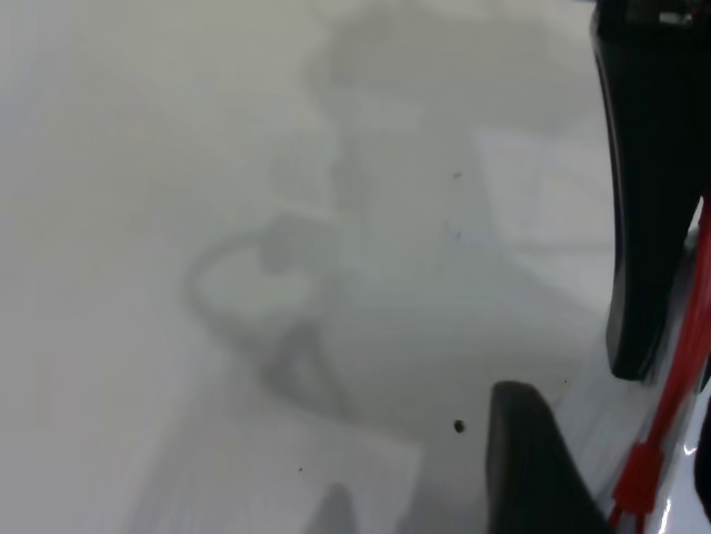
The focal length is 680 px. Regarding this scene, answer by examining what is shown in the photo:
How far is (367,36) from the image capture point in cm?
33.5

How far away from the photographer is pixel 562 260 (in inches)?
11.80

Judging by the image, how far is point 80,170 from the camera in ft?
0.91

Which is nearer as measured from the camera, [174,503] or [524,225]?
[174,503]

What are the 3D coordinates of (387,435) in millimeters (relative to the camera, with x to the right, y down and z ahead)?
(9, 59, 251)

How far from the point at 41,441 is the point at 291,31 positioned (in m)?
0.21

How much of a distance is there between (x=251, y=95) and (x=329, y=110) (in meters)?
0.04

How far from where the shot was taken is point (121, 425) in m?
0.24

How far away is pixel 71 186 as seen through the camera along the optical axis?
27.3cm

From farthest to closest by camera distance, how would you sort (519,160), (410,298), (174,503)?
1. (519,160)
2. (410,298)
3. (174,503)

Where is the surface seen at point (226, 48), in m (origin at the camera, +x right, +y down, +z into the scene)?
(-0.063, -0.105, 0.316)

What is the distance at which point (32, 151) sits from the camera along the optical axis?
277 millimetres

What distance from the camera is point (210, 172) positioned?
0.29 m

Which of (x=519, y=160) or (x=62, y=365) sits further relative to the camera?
(x=519, y=160)

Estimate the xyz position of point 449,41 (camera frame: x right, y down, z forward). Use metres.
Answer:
(0.043, -0.117, 0.344)

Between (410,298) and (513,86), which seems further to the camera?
(513,86)

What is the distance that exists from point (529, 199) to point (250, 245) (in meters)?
0.13

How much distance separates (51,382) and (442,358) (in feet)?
0.47

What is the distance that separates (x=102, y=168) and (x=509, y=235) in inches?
6.83

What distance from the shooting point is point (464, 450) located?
25.5 centimetres

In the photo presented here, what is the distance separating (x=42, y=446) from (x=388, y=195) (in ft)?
0.54

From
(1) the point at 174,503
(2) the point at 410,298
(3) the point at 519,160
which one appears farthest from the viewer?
(3) the point at 519,160

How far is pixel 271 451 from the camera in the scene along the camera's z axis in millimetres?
242
